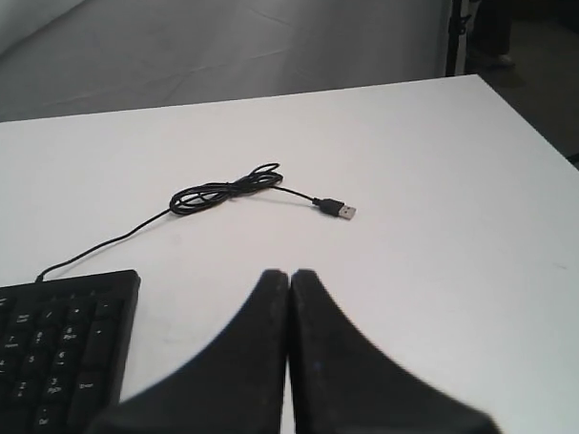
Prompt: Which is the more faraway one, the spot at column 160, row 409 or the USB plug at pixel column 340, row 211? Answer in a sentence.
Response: The USB plug at pixel column 340, row 211 is further away.

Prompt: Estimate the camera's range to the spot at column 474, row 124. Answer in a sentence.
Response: It's 55 centimeters away.

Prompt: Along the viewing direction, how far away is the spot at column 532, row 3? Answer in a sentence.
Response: That's 282 centimeters.

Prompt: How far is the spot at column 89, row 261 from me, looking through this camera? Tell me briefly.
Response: Estimated at 41 centimeters.

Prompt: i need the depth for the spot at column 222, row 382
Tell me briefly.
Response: Roughly 7 centimeters.

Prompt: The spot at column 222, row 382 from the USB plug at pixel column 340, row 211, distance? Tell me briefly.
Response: About 37 centimeters, straight-line.

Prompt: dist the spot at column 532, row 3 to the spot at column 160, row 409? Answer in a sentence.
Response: I'd say 340 centimeters.

